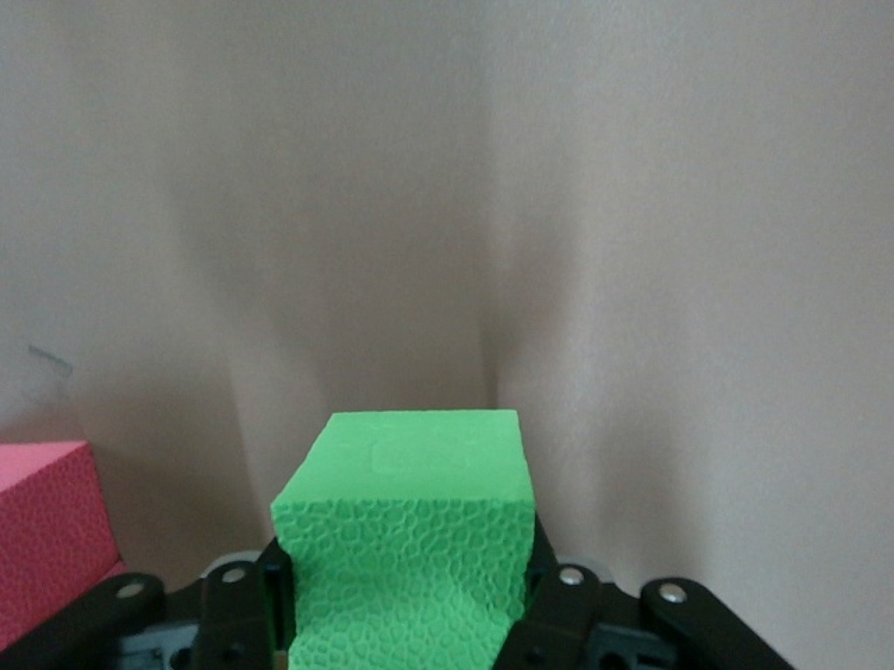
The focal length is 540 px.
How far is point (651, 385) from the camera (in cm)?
20.4
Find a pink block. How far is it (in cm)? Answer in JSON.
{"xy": [57, 545], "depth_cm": 21.6}
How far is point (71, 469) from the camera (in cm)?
22.5
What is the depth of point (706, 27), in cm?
17.3
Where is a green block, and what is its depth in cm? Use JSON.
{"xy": [405, 515], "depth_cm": 11.7}
